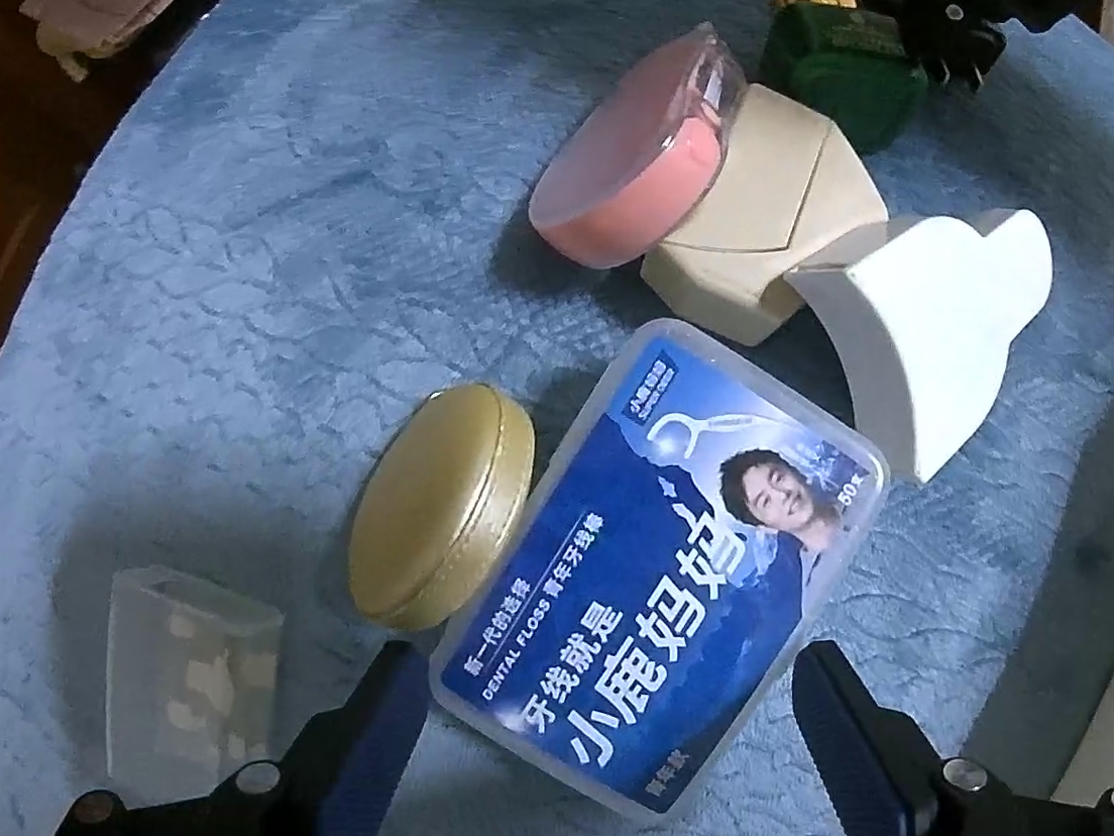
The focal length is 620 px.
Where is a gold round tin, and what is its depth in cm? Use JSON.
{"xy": [441, 545], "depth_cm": 10.3}
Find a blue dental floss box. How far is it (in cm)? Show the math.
Position in the image: (662, 561)
Endpoints: (531, 497), (792, 658)
Apparent span = √((792 - 531)² + (658 - 497)²) = 307 px
Real span ≈ 5.6 cm
Distance = focal length × real span / apparent span = 620 × 5.6 / 307 = 11.3 cm
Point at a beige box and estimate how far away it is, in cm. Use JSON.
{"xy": [763, 217], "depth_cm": 11.7}
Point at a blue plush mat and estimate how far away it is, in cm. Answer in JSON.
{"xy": [219, 239], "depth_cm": 13.9}
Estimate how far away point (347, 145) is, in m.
0.140
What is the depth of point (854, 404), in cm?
12.7
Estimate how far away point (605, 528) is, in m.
0.107
